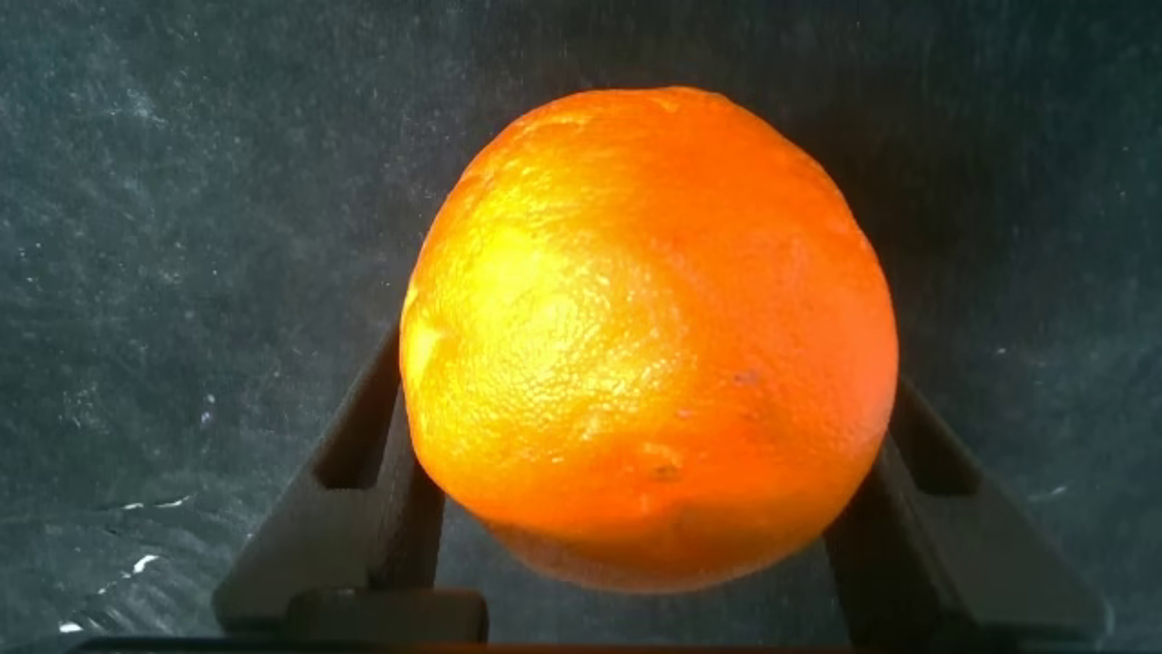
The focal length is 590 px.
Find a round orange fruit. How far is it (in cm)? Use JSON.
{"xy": [647, 329], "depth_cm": 6.2}
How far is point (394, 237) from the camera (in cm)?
11.9
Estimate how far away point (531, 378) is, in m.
0.065
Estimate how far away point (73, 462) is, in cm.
15.0
